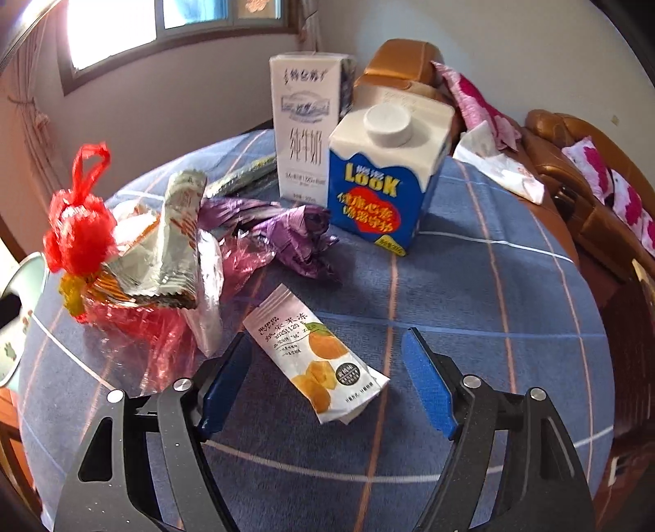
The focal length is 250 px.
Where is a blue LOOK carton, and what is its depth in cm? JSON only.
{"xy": [385, 180], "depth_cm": 15.5}
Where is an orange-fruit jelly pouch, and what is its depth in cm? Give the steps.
Position in the image: (315, 360)
Edges: (288, 380), (333, 333)
Apparent size = sqrt((333 - 288)^2 + (380 - 333)^2) = 65 px
Physical size ≈ 3.3 cm
Depth = focal length * physical size / apparent size = 250 * 3.3 / 65 = 12.7 cm
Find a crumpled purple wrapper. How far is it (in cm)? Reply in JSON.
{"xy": [287, 233], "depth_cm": 14.7}
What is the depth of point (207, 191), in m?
0.22
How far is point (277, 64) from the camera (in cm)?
13.4
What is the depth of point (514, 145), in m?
1.05
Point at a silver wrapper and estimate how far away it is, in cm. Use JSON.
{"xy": [176, 242], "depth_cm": 10.2}
